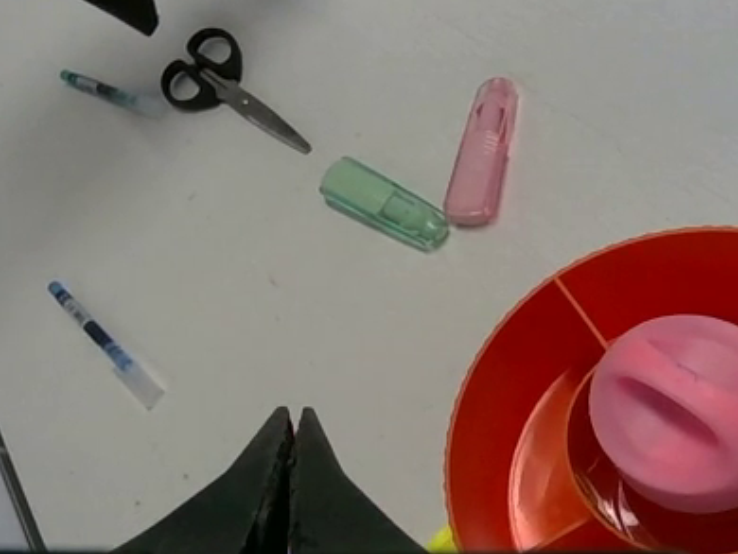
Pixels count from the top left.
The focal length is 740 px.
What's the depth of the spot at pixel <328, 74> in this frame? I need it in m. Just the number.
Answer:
0.486
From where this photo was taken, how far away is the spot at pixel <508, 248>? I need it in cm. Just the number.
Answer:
37.6
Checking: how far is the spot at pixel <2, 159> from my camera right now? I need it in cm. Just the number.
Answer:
61.5
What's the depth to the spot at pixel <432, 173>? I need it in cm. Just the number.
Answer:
41.7
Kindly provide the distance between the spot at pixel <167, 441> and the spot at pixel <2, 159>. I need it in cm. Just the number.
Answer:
33.8
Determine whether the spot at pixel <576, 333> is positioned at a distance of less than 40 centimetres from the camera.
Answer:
Yes.
